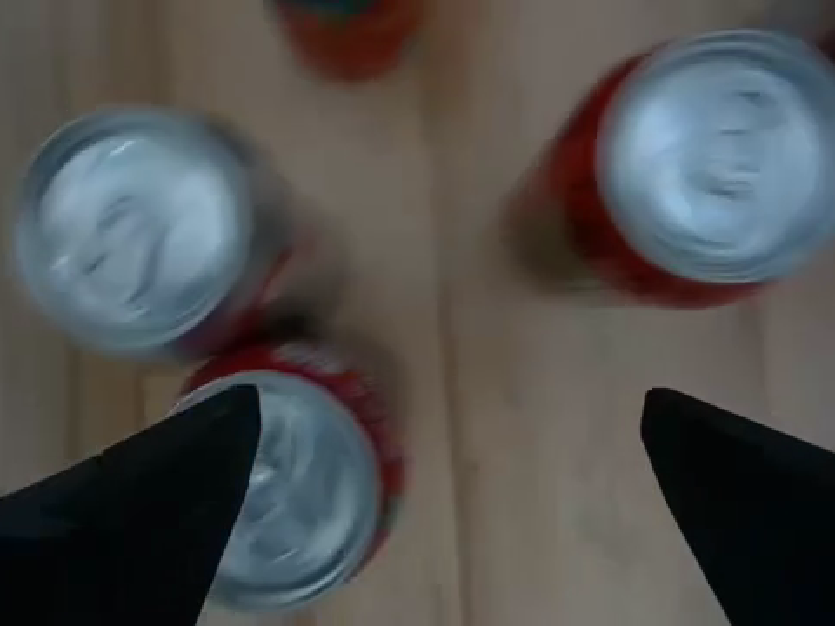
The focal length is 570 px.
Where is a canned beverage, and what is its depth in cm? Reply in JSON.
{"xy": [686, 197], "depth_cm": 12.1}
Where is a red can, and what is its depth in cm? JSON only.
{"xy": [326, 486], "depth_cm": 12.5}
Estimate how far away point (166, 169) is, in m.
0.13
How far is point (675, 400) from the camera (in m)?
0.10
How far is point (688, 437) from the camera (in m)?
0.09
